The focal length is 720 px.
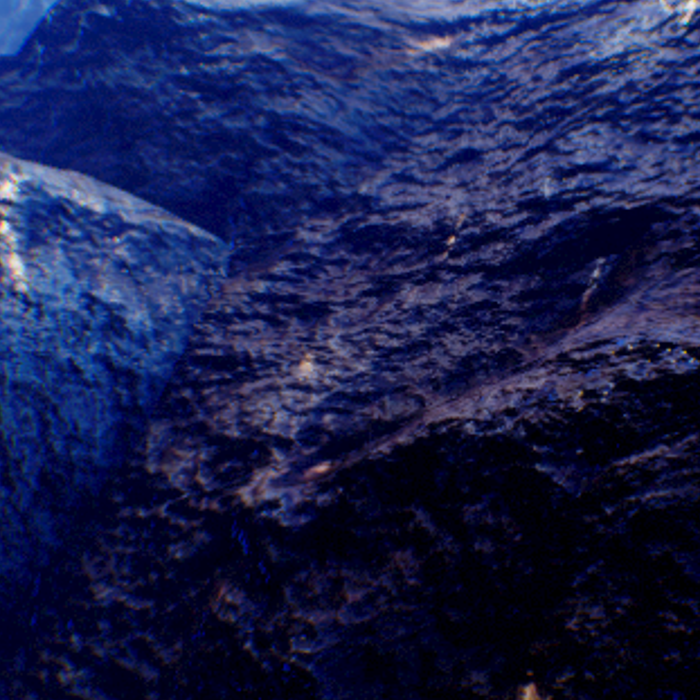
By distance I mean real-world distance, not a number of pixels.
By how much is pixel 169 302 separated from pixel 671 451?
2.39 meters

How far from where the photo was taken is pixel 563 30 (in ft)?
12.1

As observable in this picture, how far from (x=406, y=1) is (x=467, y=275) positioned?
2387 mm

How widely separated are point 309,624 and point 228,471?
32.2 inches

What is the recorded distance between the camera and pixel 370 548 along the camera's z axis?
2.17 metres

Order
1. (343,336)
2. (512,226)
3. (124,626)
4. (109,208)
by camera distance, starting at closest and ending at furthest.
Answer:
(124,626) → (512,226) → (343,336) → (109,208)

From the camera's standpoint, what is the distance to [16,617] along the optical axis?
9.97ft

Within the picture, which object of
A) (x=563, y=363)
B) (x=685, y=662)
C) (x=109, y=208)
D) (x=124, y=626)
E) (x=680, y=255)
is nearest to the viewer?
(x=685, y=662)

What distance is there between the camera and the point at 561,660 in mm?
1712

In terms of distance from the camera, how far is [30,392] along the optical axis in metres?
3.02

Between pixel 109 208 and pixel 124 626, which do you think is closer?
pixel 124 626

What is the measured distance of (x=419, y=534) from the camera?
2.09 meters

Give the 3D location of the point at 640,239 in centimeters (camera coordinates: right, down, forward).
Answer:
(104, -39, 242)

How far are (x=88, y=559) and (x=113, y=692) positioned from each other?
21.0 inches

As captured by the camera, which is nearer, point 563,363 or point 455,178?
point 563,363

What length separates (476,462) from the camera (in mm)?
2066

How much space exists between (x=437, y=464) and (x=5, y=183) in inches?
91.5

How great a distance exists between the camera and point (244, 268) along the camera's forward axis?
3.66 meters

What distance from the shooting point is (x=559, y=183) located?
2918mm

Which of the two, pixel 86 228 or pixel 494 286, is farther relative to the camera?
pixel 86 228

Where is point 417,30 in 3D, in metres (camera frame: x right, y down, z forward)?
(0.42, -1.89, 4.21)

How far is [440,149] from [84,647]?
2651 mm

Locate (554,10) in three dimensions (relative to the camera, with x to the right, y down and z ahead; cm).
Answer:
(117, -192, 388)
